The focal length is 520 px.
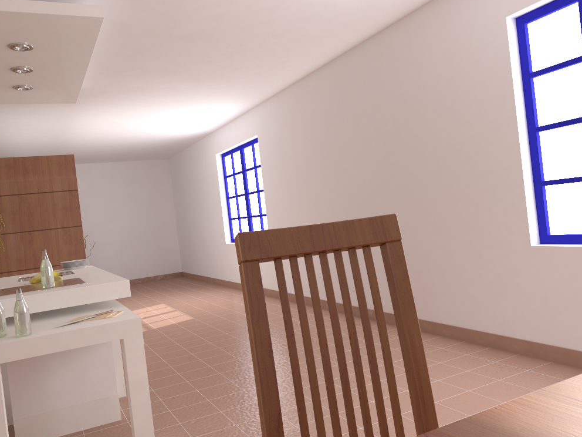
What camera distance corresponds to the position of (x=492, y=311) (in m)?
3.58

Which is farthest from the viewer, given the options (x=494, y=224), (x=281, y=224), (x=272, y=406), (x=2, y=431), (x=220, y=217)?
(x=220, y=217)

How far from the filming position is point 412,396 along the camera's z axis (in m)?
1.01

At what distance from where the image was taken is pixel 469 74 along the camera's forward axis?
354 centimetres

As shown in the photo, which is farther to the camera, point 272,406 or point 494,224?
point 494,224

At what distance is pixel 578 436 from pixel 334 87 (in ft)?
15.1

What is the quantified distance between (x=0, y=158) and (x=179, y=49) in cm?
260

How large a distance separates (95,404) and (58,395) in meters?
0.21

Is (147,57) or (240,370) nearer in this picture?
(240,370)

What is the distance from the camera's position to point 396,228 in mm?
1050

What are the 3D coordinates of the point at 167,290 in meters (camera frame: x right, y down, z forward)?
(-2.11, 1.23, 8.90)

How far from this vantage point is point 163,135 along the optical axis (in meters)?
8.14

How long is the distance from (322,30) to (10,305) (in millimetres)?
2965

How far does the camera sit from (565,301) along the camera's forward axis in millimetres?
3078

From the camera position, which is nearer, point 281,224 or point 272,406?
point 272,406

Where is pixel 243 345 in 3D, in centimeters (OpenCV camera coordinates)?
(-40, 109, 446)

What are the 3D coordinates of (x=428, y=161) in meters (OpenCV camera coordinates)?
(1.05, -0.43, 3.99)

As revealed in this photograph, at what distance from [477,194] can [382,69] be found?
56.3 inches

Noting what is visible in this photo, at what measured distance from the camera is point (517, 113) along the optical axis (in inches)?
128

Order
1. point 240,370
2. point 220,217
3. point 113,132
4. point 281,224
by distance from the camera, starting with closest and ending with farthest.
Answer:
point 240,370 < point 281,224 < point 113,132 < point 220,217

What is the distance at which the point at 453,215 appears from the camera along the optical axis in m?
3.81

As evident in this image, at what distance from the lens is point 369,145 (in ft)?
15.2

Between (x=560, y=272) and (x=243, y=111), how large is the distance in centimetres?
478
